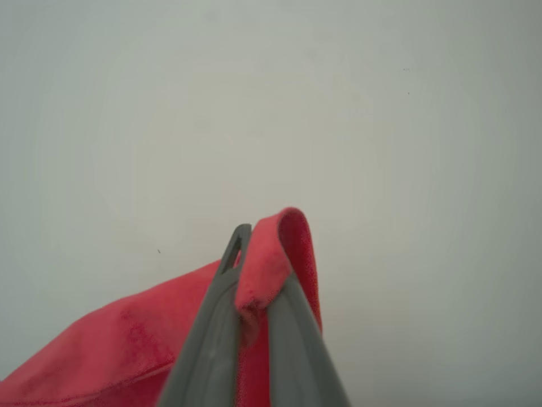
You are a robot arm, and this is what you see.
1. Can you tell how far the point at (476, 364) is from the camera?
[a] 35.5 centimetres
[b] 65.1 centimetres
[c] 19.3 centimetres
[d] 10.5 centimetres
a
2. Which is at a greater distance from the camera, the point at (130, 96) or the point at (492, 232)?
[a] the point at (492, 232)
[b] the point at (130, 96)
b
3. What's the distance from my viewpoint to the point at (459, 116)?
[a] 75.4 centimetres
[b] 49.3 centimetres
[c] 21.1 centimetres
[d] 32.3 centimetres
d
4. need distance the point at (90, 55) to the point at (523, 238)
[a] 65.5 centimetres
[b] 101.9 centimetres
a
5. Which of the point at (11, 224) and the point at (90, 55) is at the front, depth-wise?
[a] the point at (11, 224)
[b] the point at (90, 55)
b
6. Compute the depth of the point at (523, 238) in camera coordinates.
[a] 50.0 centimetres
[b] 32.0 centimetres
b
7. Kindly provide the distance between the point at (476, 364) and the point at (459, 116).
[a] 32.4 centimetres
[b] 61.5 centimetres
[c] 17.1 centimetres
a
